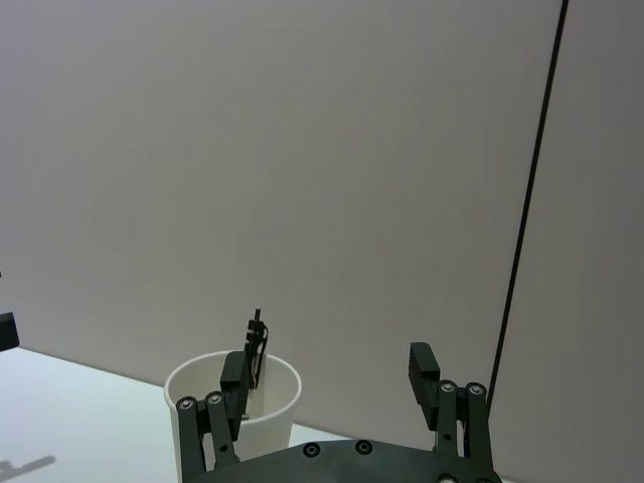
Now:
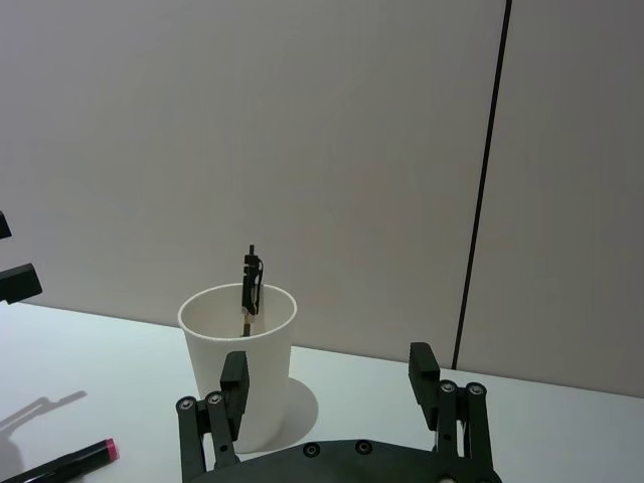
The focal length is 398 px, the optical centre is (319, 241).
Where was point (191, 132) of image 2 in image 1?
[210, 185]
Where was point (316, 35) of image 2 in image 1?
[346, 98]
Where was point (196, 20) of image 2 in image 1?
[227, 77]
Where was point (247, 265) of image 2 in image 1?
[250, 331]
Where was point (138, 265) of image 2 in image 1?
[138, 317]
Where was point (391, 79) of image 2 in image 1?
[421, 146]
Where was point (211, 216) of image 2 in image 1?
[220, 273]
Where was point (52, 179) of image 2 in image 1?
[66, 221]
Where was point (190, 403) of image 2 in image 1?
on the gripper
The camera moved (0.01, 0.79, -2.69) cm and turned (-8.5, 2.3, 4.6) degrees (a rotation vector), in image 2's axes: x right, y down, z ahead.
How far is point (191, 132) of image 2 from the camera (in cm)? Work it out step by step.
Same point in image 1: (210, 185)
Lens distortion: small
Without the rotation = (210, 185) rotated by (8.5, -2.3, -4.6) degrees = (182, 132)
Parallax in x = 182 − 191 = -9 px, too small to triangulate
Depth ≈ 38.4 cm
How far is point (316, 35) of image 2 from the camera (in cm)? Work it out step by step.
Same point in image 1: (346, 98)
Lens distortion: small
Without the rotation = (346, 98) rotated by (8.5, -2.3, -4.6) degrees = (316, 26)
Parallax in y = 26 − 35 = -9 px, too small to triangulate
Depth ≈ 32.5 cm
